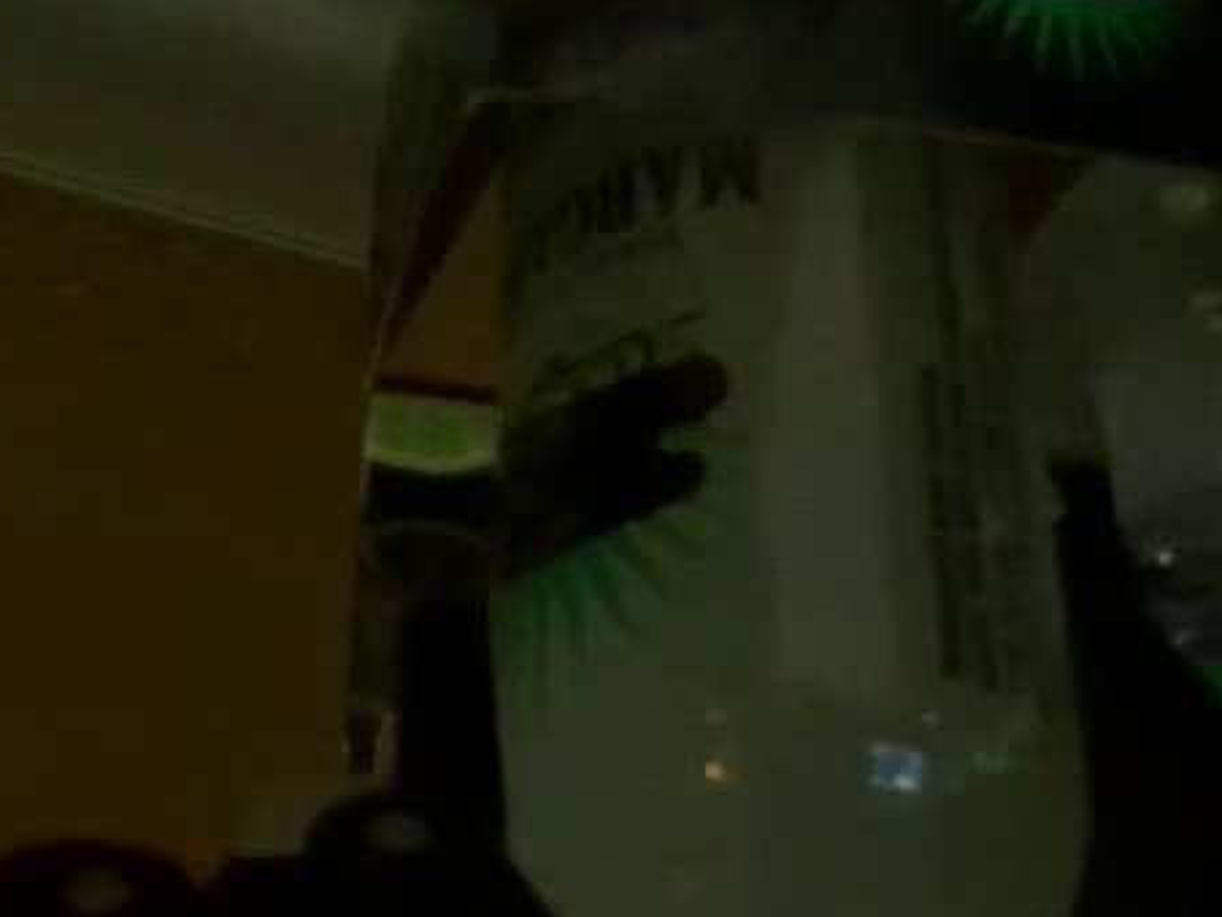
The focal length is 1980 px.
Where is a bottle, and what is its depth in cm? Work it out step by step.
Position in the image: (793, 772)
Edge pixels: (493, 641), (1061, 641)
Size in the image = 1061 − 493 = 568 px
Real size ≈ 4.4 cm
Depth = focal length × real size / size in the image = 1980 × 4.4 / 568 = 15.3 cm
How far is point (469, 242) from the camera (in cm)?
20.0
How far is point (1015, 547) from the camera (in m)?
0.16
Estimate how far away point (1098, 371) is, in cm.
19.0
